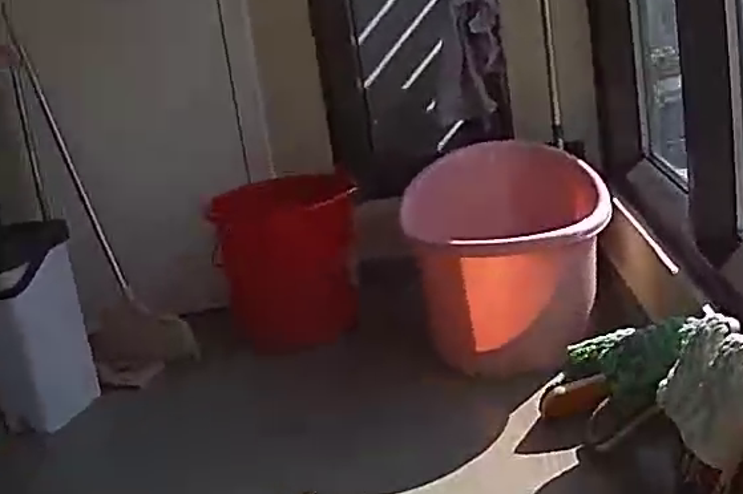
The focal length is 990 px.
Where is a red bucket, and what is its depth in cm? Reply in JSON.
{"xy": [286, 256], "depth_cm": 207.0}
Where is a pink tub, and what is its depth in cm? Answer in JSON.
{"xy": [505, 256], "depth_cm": 181.4}
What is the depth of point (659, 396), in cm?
147.8
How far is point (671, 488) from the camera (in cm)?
148.9
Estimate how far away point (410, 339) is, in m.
2.142
